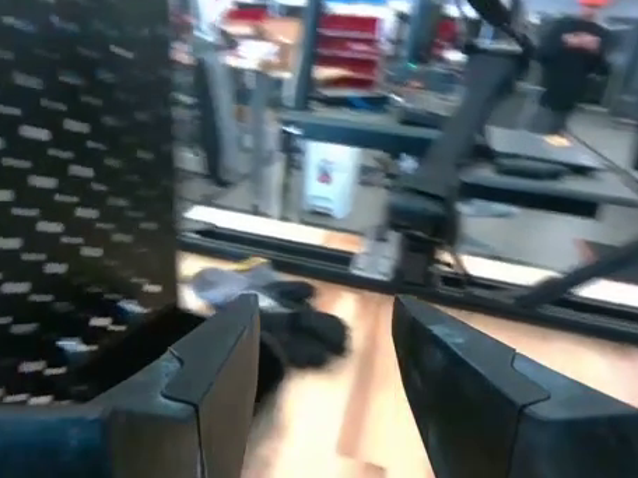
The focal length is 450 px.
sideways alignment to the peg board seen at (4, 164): 0.141 metres to the left
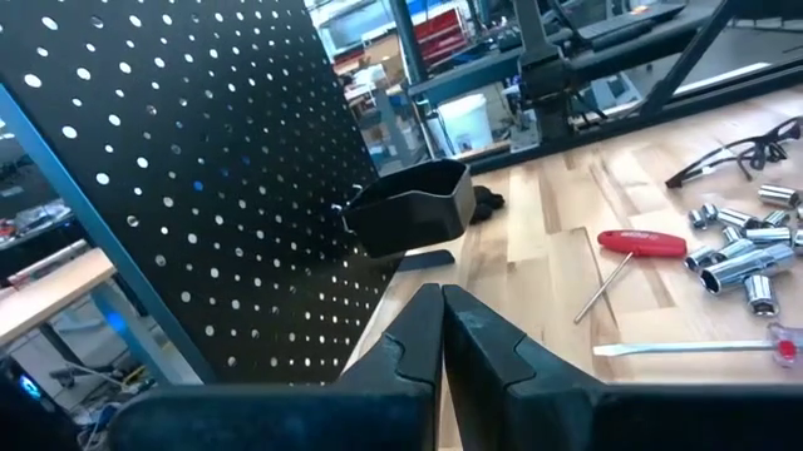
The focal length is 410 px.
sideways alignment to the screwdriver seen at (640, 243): 0.203 metres to the right
